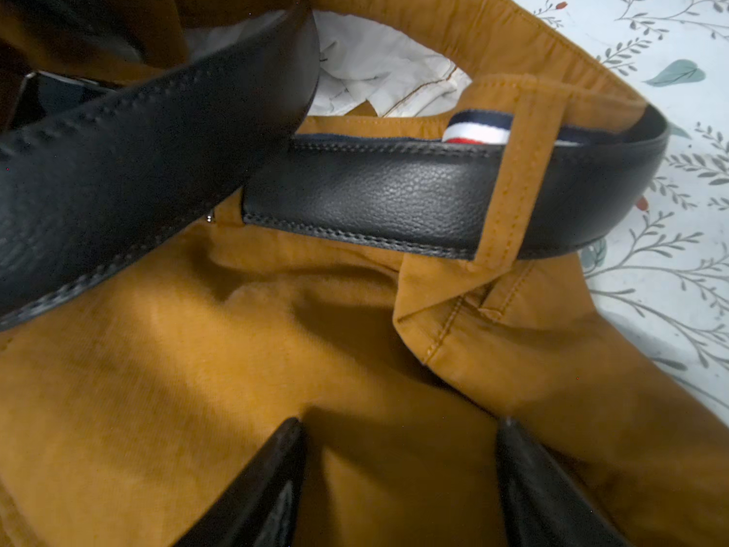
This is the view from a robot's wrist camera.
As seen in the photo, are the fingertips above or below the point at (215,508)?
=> above
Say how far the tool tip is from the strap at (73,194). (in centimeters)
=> 9.4
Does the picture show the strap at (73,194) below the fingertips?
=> no
